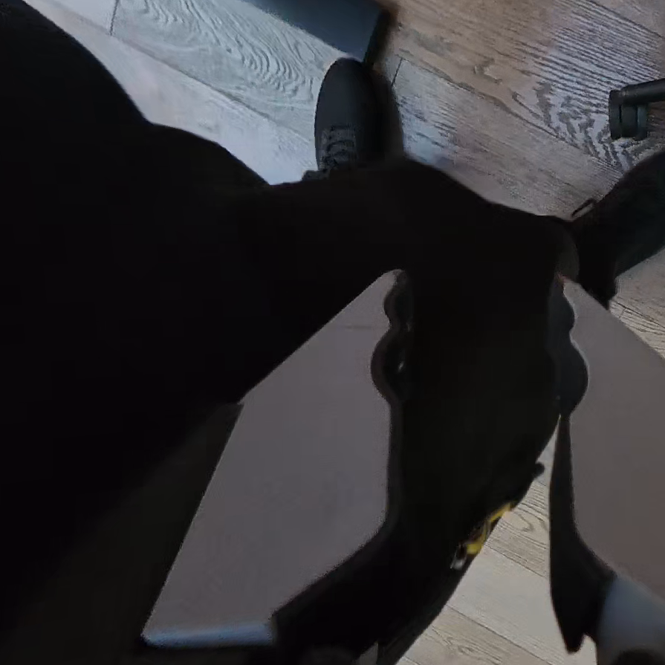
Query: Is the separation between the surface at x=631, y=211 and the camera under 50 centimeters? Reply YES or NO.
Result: NO
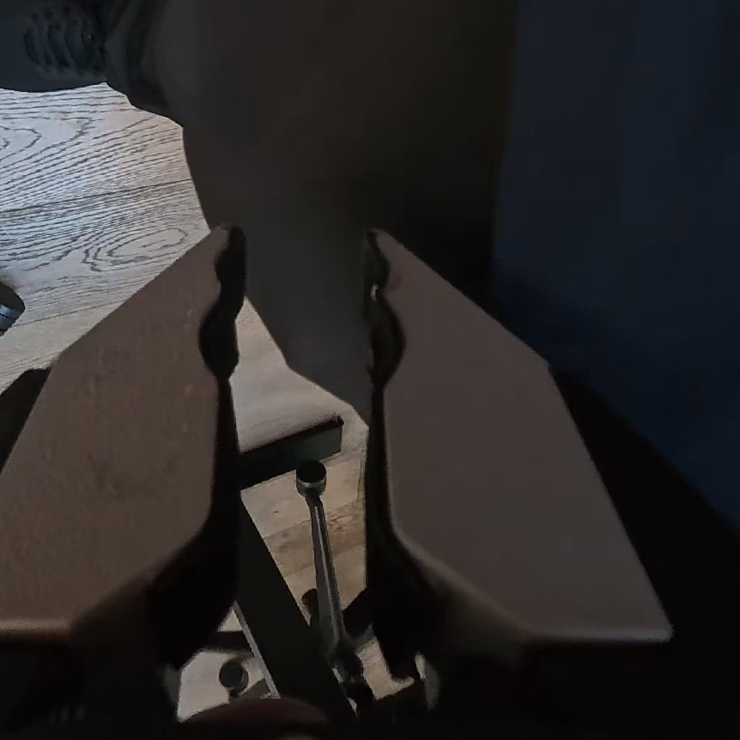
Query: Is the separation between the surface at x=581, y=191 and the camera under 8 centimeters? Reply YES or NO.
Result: NO
